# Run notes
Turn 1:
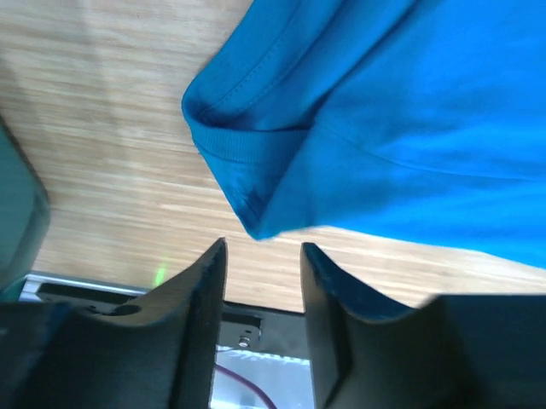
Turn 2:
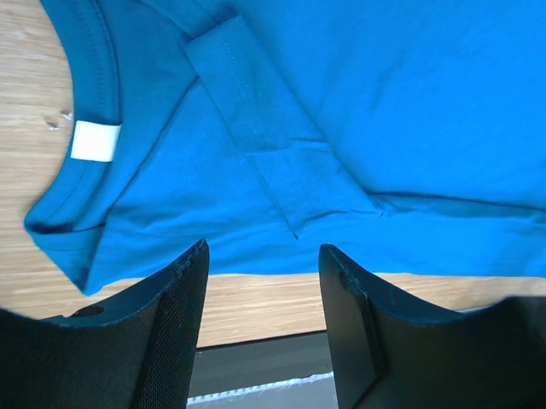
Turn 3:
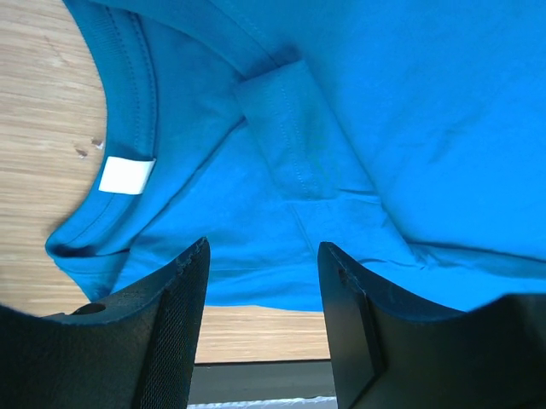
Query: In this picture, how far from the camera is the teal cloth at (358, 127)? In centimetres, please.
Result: approx. 18.2cm
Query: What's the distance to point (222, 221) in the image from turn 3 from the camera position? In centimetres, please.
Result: approx. 21.2cm
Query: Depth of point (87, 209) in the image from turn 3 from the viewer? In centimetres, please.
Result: approx. 19.1cm
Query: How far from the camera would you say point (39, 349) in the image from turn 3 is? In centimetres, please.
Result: approx. 4.3cm
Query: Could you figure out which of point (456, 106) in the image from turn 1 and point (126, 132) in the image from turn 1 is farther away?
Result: point (126, 132) in the image from turn 1
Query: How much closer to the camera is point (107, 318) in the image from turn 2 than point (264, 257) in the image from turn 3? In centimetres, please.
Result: 17.2cm
